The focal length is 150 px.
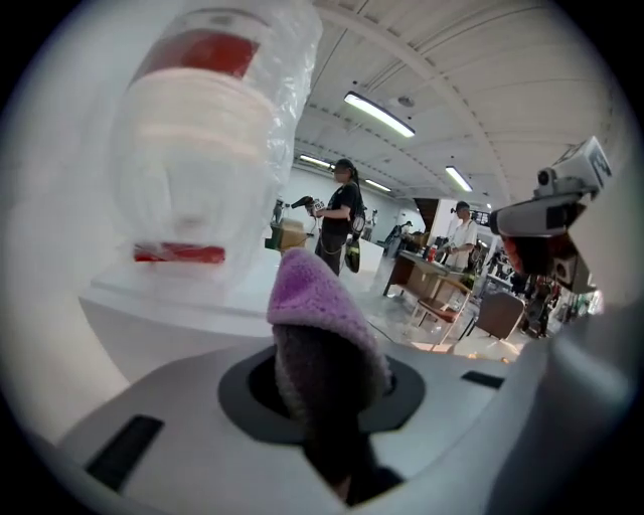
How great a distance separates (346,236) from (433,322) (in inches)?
63.90

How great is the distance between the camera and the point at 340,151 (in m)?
3.495

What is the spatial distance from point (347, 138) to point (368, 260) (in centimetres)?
273.3

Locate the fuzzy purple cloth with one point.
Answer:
(320,316)

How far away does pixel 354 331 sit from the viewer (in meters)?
0.067

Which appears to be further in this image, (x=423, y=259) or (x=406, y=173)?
(x=406, y=173)

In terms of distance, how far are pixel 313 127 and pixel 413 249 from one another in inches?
179.43

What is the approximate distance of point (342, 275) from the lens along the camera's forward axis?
2636 mm

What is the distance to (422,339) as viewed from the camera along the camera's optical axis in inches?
51.09

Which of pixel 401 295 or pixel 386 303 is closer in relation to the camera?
pixel 386 303

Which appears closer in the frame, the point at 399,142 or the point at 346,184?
the point at 346,184

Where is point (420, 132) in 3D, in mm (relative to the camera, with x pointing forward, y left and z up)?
(1840, -1689, 2124)

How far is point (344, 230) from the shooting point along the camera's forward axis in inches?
57.45

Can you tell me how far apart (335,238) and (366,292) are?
1.122 m

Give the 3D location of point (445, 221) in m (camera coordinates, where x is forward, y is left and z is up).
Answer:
(3.970, -3.998, 1.148)

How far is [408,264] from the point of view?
6.757 ft

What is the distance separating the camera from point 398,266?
202.4 cm

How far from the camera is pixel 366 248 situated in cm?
304.7
